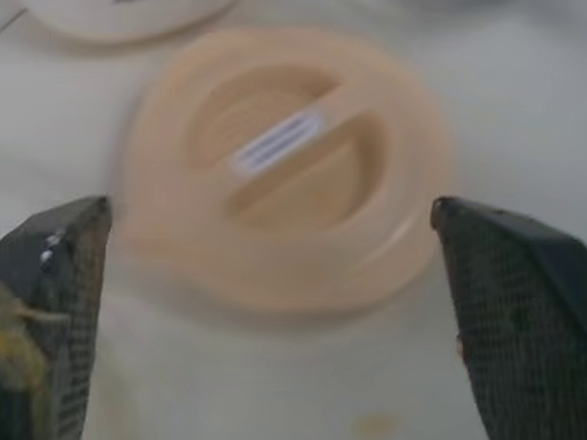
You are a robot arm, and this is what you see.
Estimate how far from the lens the point at (199, 222) is. [centimeters] Number only.
24.4

In this picture, how far from the camera is the point at (541, 262)? [centimeters] Number only.
7.6

The point at (15, 270) vs the point at (232, 242): is the first one nearer the camera?
yes

What is the distance between the camera and the point at (96, 159)? [centimeters] Number only.
27.9

Taking depth into account, what's the distance between the point at (541, 262) and the point at (232, 242)? [centimeters] Number only.
17.3

depth check: the point at (200, 220) vs the point at (405, 25), which is farther
point at (405, 25)

How far would I have to move to get from the point at (15, 270) to the point at (199, 222) in a straight line? [centimeters] Number only.
17.6

